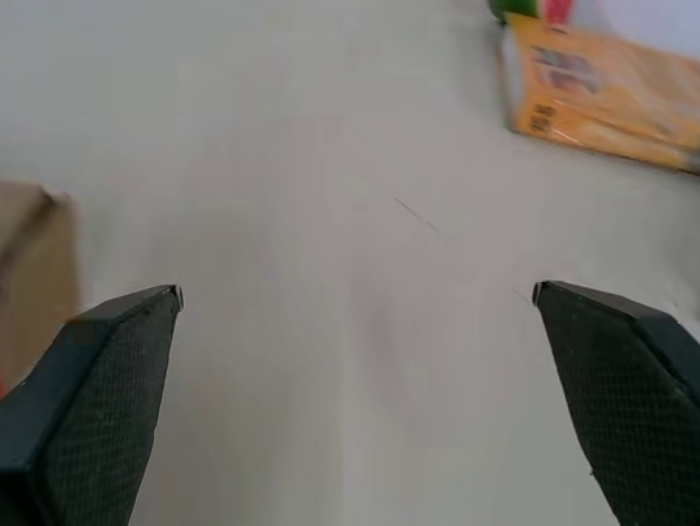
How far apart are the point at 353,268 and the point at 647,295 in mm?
149

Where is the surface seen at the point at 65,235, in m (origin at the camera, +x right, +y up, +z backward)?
(-0.090, 0.009, -0.159)

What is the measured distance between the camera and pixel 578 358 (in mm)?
88

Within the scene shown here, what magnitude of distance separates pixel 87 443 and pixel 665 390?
2.87 inches

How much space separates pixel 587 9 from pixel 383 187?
0.392m

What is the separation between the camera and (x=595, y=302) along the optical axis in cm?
8.5

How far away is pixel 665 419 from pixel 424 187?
0.752 feet

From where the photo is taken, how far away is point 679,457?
64 mm

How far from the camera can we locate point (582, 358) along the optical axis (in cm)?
8.7

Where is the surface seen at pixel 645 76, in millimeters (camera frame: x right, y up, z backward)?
(227, 143, -395)

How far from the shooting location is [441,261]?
0.245 m

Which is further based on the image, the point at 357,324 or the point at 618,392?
the point at 357,324

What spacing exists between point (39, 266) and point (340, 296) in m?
0.113

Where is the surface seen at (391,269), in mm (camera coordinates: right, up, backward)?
(19, -3, -235)

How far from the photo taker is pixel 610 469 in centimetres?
7.7

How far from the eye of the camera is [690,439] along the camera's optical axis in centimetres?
6.2

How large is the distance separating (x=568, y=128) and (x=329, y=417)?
269 millimetres

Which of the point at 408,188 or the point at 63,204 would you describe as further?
the point at 408,188

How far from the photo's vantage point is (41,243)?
0.474ft

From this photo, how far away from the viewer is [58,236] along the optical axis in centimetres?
15.4

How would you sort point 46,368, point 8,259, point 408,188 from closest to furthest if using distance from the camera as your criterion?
point 46,368 < point 8,259 < point 408,188

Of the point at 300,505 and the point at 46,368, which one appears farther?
the point at 300,505

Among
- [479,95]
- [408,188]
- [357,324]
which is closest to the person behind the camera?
[357,324]
